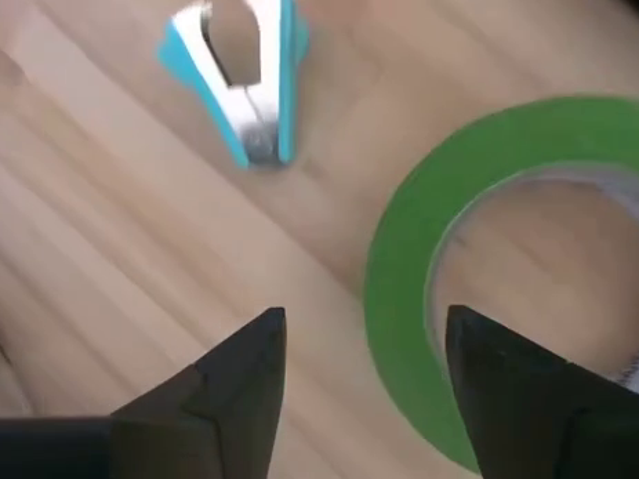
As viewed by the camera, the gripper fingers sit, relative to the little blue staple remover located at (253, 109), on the right.
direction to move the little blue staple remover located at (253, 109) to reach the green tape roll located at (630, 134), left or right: right
